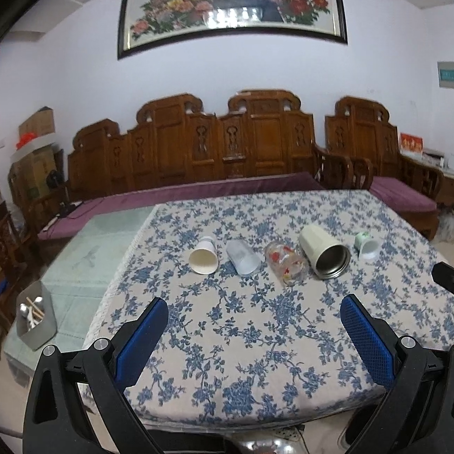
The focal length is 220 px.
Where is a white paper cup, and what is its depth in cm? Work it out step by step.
Location: (205, 255)
Edges: (188, 259), (217, 253)
Apparent size = √((217 - 188)² + (259 - 253)²) = 30 px
Actual size ≈ 6.9 cm
Distance from the camera = focal length · actual size / apparent size = 220 · 6.9 / 30 = 50.6 cm
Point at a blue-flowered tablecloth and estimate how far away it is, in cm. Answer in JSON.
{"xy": [255, 335], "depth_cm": 35.7}
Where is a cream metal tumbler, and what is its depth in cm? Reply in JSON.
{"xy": [323, 249], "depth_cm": 43.0}
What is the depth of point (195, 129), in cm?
135.3
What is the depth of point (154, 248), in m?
0.59
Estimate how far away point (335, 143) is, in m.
1.45
